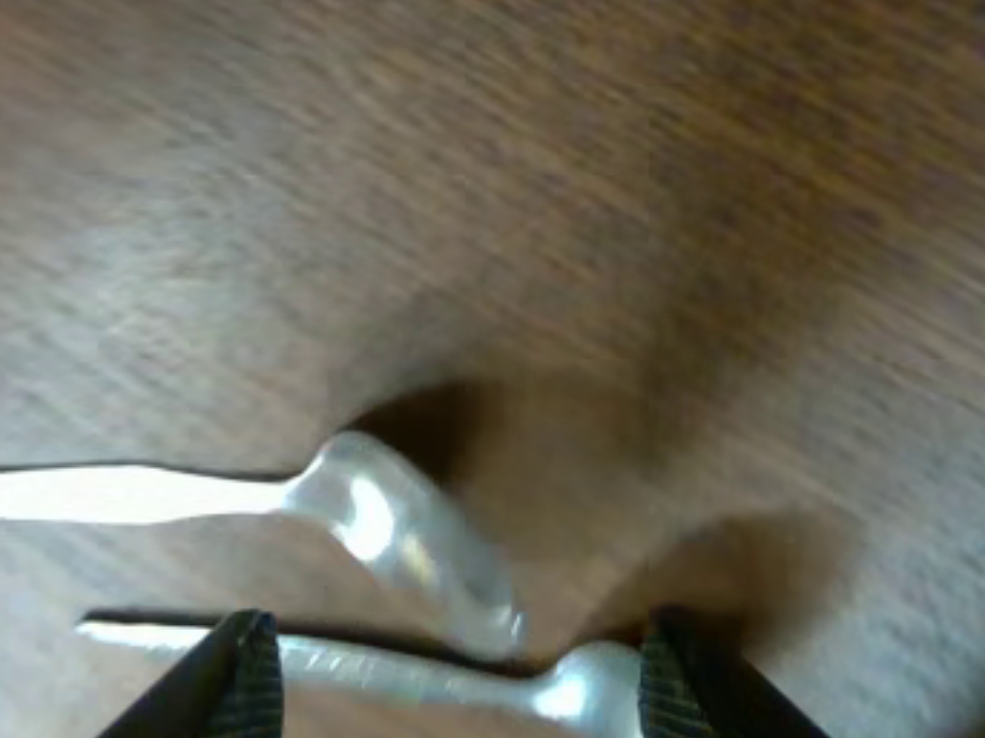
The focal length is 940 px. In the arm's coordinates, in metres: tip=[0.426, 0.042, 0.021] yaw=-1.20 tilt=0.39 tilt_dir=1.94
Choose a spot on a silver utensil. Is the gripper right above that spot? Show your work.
Silver utensil: at (360, 492)
Spot straight below the gripper: (535, 519)
Error right in the picture ≈ -0.024 m
Error up in the picture ≈ -0.003 m
Picture right, in the arm's axes = (cos(yaw), sin(yaw)) = (cos(-1.20), sin(-1.20)) = (0.362, -0.932)
Picture up, in the arm's axes = (-sin(yaw), cos(yaw)) = (0.932, 0.362)
Move = error right × picture right + error up × picture up = -0.024 × (0.362, -0.932) + (-0.003) × (0.932, 0.362) = (-0.011, 0.021) m
Goal = tip + move = (0.426, 0.042) + (-0.011, 0.021) = (0.415, 0.063) m
Distance to move = √((-0.011)² + 0.021²) = 0.024 m
Lined up (within 0.02 m)? 0.024 ≥ 0.02, so no
